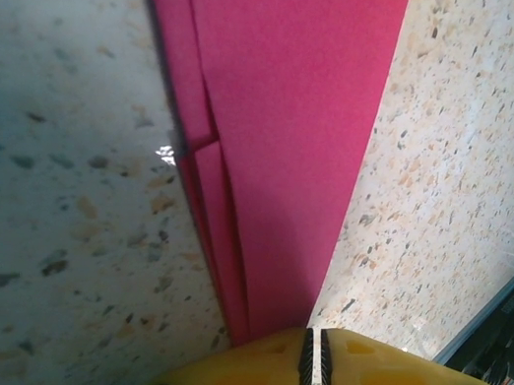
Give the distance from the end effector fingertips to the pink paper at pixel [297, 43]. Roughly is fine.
7 cm
